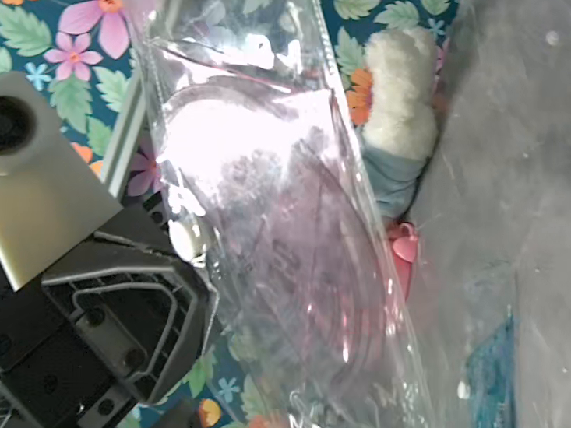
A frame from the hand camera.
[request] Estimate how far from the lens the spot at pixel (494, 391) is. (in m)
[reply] 0.417 m.
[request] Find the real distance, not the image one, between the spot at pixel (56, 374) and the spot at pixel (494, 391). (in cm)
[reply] 31.8 cm.
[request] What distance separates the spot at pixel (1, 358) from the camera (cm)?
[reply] 23.6 cm.
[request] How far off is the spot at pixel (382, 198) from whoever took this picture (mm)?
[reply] 675 mm.
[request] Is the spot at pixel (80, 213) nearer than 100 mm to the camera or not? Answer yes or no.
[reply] No.
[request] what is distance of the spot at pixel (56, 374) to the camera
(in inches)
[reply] 9.6 in.
